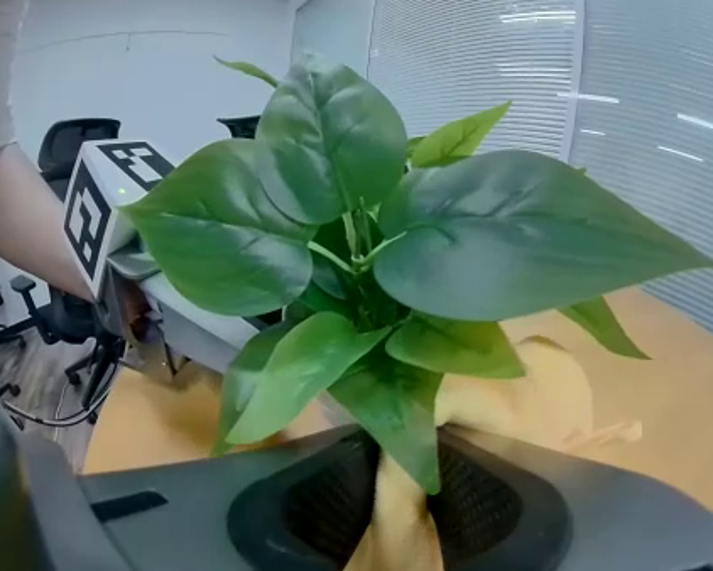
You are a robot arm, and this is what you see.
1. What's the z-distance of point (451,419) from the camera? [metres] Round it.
~0.09 metres.
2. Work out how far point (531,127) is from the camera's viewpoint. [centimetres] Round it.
~69 centimetres.
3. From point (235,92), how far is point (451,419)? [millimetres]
~2609 millimetres.
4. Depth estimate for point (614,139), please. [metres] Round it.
~0.49 metres.
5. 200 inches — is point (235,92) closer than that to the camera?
Yep.
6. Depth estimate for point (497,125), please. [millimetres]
~788 millimetres.
